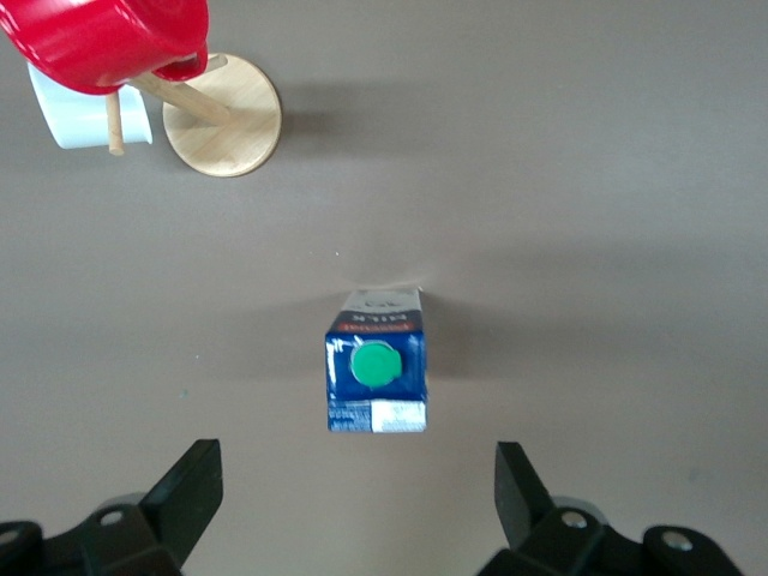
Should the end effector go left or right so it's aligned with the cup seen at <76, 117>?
left

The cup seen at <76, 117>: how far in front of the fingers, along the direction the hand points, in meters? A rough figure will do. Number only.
0.19

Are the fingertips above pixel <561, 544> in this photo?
yes

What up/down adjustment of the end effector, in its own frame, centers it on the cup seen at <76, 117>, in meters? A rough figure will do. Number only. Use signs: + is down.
-0.18

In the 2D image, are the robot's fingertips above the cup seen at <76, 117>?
no

